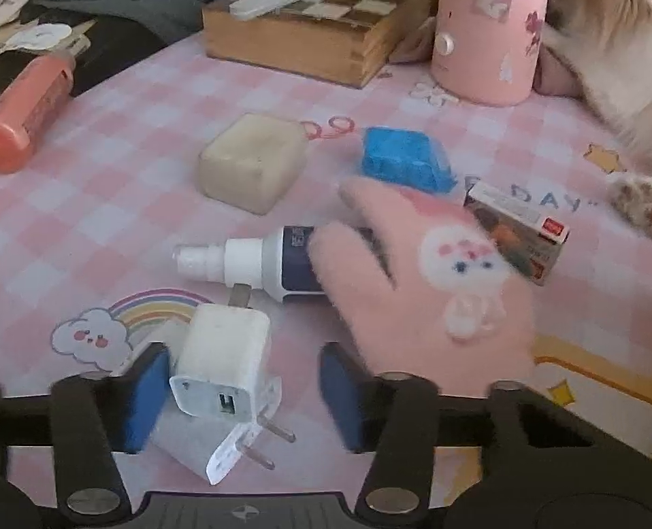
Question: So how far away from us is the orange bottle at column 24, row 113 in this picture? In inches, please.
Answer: 10.9 in

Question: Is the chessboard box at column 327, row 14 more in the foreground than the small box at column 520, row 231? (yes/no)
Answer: No

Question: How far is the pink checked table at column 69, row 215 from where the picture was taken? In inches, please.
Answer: 10.2 in

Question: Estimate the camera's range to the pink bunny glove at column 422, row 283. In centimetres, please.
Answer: 19.2 cm

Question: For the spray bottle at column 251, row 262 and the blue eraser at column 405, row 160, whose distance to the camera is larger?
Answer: The blue eraser

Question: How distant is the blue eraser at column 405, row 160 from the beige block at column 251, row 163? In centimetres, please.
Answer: 8.4 cm

